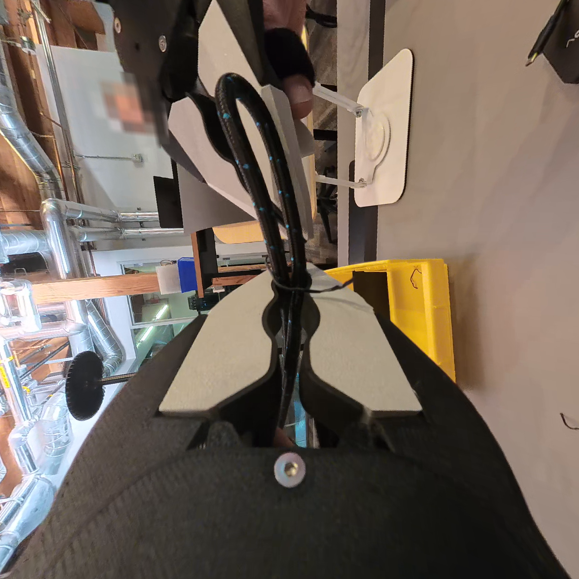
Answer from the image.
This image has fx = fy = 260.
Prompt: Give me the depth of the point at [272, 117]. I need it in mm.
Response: 99mm.

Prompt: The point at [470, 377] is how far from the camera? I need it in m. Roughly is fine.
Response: 0.35m.

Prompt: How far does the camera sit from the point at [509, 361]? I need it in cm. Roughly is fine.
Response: 30cm.

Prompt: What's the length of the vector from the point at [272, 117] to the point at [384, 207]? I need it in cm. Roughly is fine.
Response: 45cm.

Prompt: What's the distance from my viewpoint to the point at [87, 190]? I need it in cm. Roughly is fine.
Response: 387cm.

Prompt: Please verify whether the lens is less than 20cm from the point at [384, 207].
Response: No.

